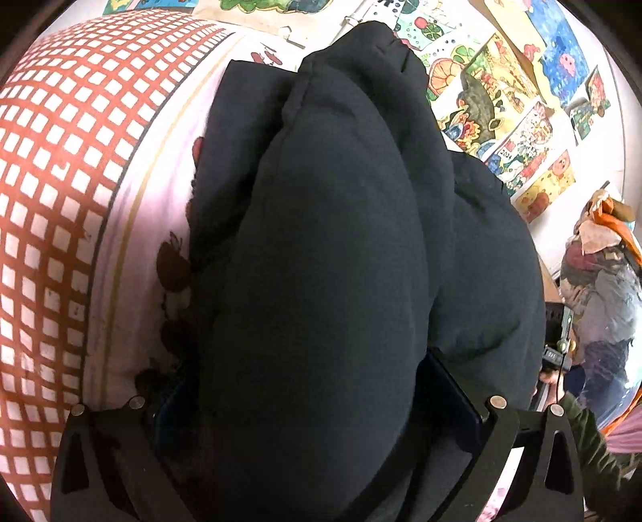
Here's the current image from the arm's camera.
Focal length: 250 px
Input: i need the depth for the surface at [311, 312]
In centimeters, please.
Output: 6.3 centimetres, roughly.
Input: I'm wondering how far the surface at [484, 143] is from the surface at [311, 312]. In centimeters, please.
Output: About 77.9 centimetres.
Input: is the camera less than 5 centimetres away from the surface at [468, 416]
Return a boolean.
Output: False
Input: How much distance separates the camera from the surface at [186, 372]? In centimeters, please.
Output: I'd say 8.0 centimetres.
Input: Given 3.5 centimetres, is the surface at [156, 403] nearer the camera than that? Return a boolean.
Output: False
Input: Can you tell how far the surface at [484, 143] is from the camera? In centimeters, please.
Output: 51.8 centimetres from the camera.
